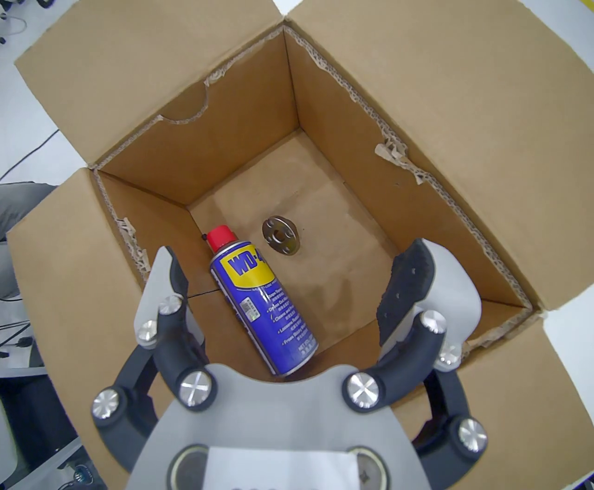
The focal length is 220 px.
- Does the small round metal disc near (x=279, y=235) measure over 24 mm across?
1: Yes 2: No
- 1
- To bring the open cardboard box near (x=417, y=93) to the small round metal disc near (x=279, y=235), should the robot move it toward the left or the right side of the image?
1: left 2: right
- 1
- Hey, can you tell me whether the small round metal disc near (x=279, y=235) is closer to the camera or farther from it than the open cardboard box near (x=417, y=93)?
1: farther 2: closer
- 1
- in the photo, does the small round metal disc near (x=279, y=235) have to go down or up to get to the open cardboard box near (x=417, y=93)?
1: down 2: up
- 2
